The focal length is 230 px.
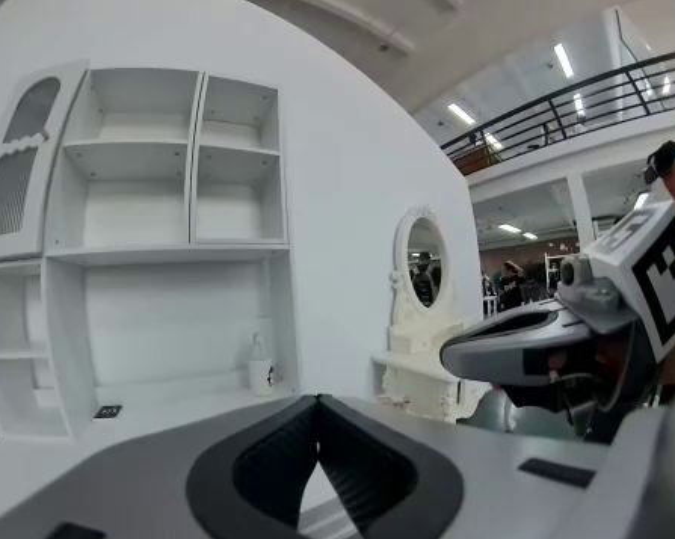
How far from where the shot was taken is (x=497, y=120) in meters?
3.123

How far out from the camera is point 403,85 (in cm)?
384.6

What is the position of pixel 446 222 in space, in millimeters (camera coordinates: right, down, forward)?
(835, -364, 1688)

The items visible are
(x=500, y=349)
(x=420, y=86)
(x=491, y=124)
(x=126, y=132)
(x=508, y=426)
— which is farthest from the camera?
(x=420, y=86)

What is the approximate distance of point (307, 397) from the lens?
0.098m

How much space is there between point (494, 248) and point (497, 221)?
4.328 feet

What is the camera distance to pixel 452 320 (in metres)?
1.398

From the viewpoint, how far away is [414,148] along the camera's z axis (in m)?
1.583

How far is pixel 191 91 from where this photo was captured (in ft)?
2.072

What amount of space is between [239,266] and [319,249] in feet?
1.184

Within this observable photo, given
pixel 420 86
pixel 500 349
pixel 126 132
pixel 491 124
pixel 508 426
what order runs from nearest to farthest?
1. pixel 500 349
2. pixel 126 132
3. pixel 508 426
4. pixel 491 124
5. pixel 420 86

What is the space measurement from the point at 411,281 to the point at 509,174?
10.515 ft

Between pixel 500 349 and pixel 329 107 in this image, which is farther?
pixel 329 107

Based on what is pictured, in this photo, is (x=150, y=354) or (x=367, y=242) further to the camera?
(x=367, y=242)

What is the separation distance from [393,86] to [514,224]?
429.1 centimetres

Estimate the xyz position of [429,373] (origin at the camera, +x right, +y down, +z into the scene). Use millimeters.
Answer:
(385, 421, 860)

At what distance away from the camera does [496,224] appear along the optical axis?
5104mm

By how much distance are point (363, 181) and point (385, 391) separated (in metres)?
1.123

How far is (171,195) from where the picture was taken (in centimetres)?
70.1

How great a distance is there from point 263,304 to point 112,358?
0.604 meters

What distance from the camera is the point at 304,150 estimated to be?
1038 millimetres

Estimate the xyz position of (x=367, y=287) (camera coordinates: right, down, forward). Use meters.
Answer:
(0.155, 0.091, 1.161)

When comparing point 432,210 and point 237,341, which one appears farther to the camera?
point 432,210
